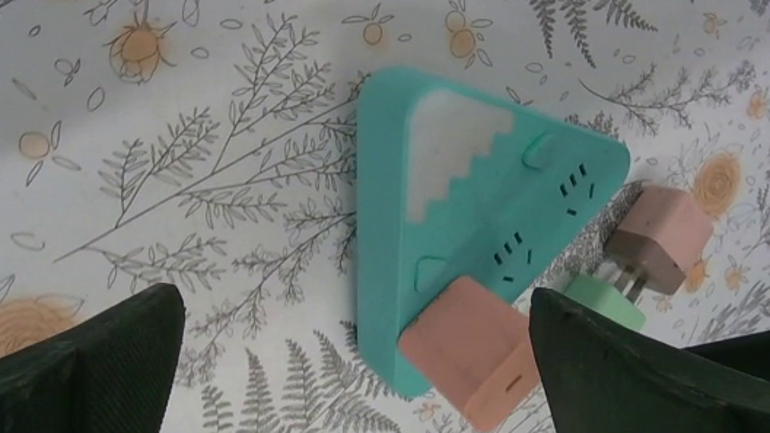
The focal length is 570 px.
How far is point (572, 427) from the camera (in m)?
0.118
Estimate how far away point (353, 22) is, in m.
0.227
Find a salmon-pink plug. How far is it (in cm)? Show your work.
Pixel: (470, 352)
Edges: (431, 303), (525, 397)
Size in the image = sqrt((525 - 431)^2 + (397 - 303)^2) = 133 px
True size ≈ 4.8 cm
Depth = focal length * true size / size in the image = 570 * 4.8 / 133 = 20.6 cm
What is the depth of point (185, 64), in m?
0.207
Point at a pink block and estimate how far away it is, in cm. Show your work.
Pixel: (662, 239)
Edges: (635, 272), (691, 195)
Size in the image = sqrt((691 - 635)^2 + (272 - 195)^2) = 95 px
True size ≈ 4.8 cm
Depth = focal length * true size / size in the image = 570 * 4.8 / 95 = 28.8 cm
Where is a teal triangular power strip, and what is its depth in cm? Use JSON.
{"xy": [464, 203], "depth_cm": 21.6}
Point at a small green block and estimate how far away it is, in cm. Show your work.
Pixel: (603, 298)
Edges: (570, 280), (645, 319)
Size in the image = sqrt((645 - 570)^2 + (319 - 280)^2) = 85 px
True size ≈ 4.4 cm
Depth = focal length * true size / size in the image = 570 * 4.4 / 85 = 29.5 cm
